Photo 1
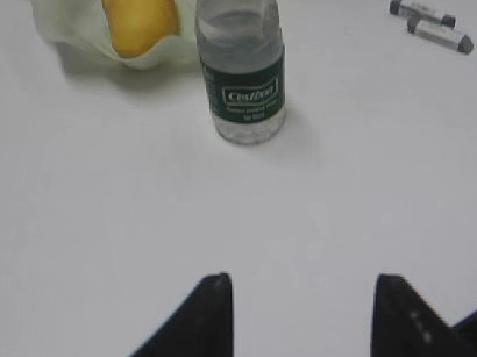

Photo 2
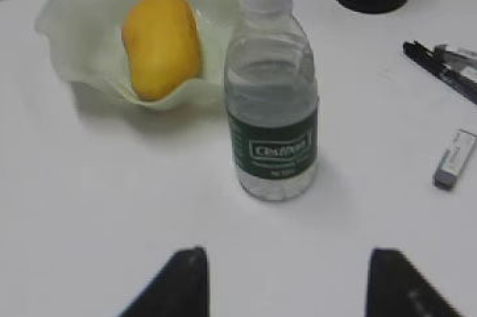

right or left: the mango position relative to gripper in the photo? left
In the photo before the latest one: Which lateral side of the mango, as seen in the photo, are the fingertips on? right
